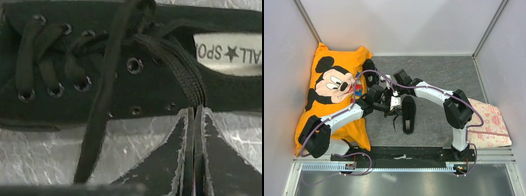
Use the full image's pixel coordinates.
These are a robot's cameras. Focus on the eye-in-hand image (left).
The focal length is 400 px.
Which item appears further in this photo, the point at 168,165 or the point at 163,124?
the point at 163,124

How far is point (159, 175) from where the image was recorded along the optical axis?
8.8cm

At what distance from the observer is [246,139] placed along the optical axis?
0.839 ft

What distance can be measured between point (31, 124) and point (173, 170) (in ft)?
0.57

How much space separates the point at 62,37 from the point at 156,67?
6.3 cm

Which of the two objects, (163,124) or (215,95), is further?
(163,124)

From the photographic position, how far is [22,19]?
0.25 metres

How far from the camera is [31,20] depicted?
24.7 centimetres

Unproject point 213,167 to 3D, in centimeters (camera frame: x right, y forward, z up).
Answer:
(1.9, 9.1, -1.6)

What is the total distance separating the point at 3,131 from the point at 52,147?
0.114 ft

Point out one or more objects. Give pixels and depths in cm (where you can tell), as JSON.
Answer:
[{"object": "shoe", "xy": [135, 68], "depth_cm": 22.0}, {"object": "black lace", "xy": [192, 89]}]

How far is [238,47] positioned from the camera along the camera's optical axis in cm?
24.7

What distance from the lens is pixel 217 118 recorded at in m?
0.26

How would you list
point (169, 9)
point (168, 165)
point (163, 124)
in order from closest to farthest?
point (168, 165) → point (169, 9) → point (163, 124)

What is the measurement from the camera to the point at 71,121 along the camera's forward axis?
0.797 ft

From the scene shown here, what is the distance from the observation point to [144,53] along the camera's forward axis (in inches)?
8.48

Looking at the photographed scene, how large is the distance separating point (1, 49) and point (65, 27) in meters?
0.04

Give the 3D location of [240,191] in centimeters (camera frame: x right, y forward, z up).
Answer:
(2.1, 7.5, -1.8)
